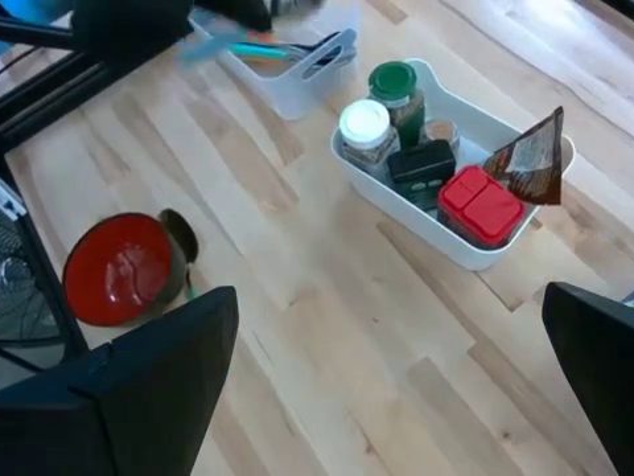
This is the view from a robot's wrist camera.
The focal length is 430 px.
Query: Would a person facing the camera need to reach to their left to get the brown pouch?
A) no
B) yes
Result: B
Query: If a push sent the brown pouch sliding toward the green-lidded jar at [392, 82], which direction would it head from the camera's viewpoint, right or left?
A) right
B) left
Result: B
